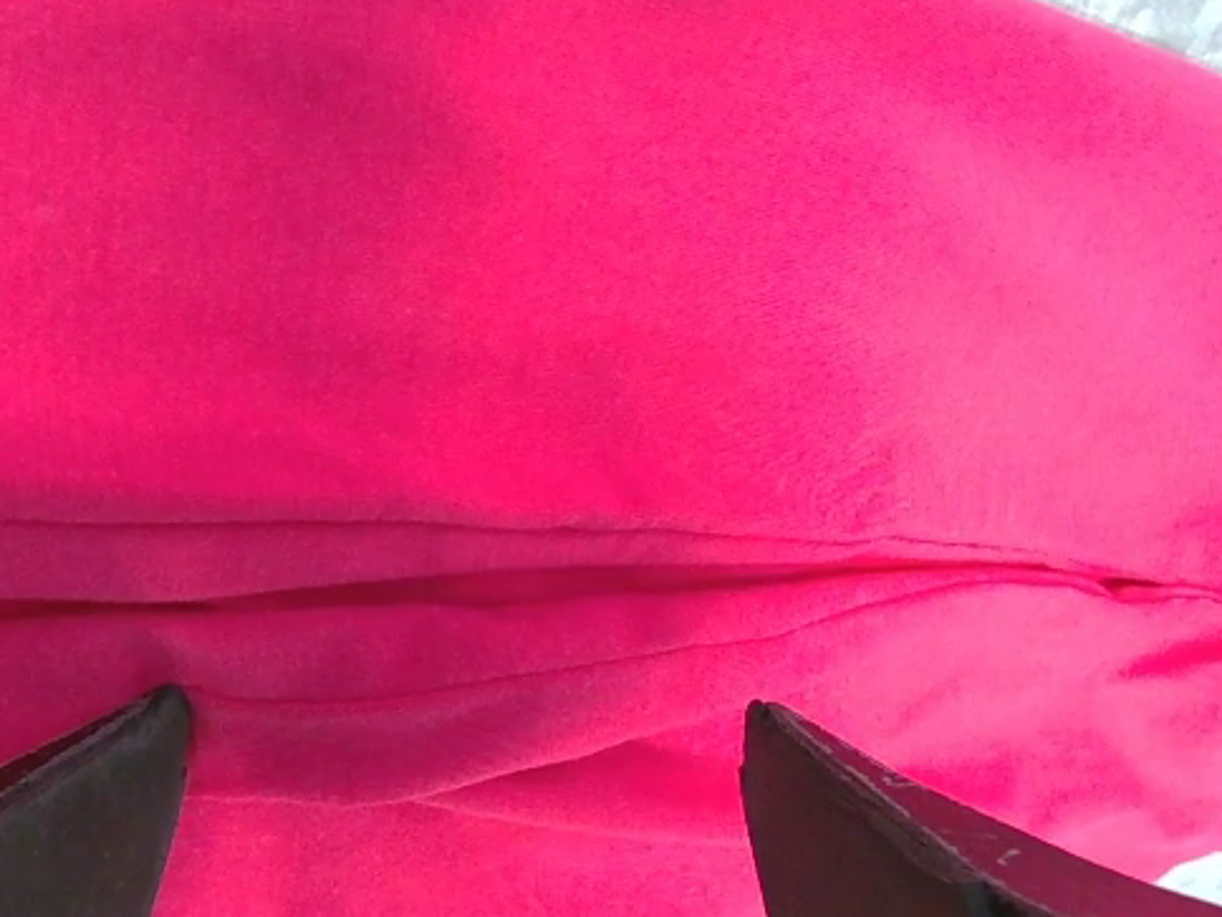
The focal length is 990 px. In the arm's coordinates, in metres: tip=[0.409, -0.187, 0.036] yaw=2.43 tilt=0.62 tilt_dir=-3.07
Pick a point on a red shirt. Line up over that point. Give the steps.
Red shirt: pixel (503, 317)
Where the gripper would land: (421, 671)
Offset right in the picture ≈ 0.017 m
Offset up in the picture ≈ 0.054 m
Picture right, in the arm's axes = (cos(yaw), sin(yaw)) = (cos(2.43), sin(2.43)) = (-0.757, 0.653)
Picture up, in the arm's axes = (-sin(yaw), cos(yaw)) = (-0.653, -0.757)
Move = offset right × picture right + offset up × picture up = 0.017 × (-0.757, 0.653) + 0.054 × (-0.653, -0.757) = (-0.048, -0.030) m
Goal = tip + move = (0.409, -0.187) + (-0.048, -0.030) = (0.361, -0.217) m
Length of the move = √((-0.048)² + (-0.030)²) = 0.057 m
Lined up already (within 0.02 m)? 0.057 ≥ 0.02, so no
